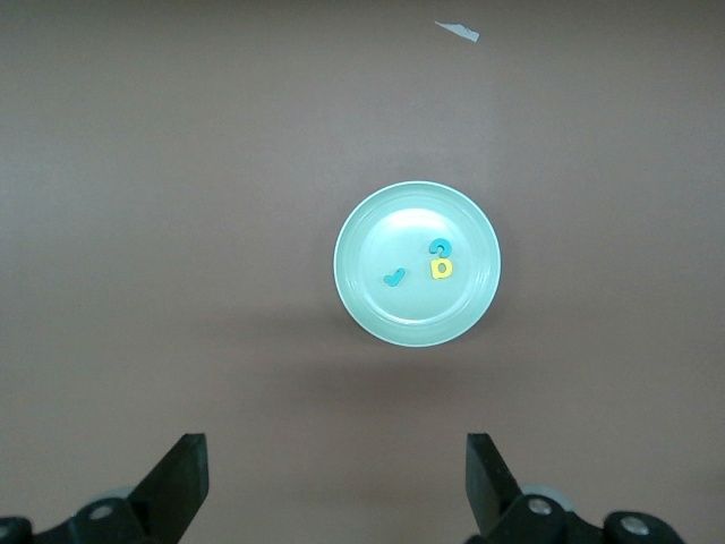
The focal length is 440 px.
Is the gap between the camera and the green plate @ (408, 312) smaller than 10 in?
Nope

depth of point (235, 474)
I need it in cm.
It's 58.8 cm away.

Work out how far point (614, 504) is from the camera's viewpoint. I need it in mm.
The depth is 564 mm.

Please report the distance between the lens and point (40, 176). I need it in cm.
About 55.9 cm.

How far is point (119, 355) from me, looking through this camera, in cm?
57.9 cm from the camera.

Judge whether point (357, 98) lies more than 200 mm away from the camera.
Yep

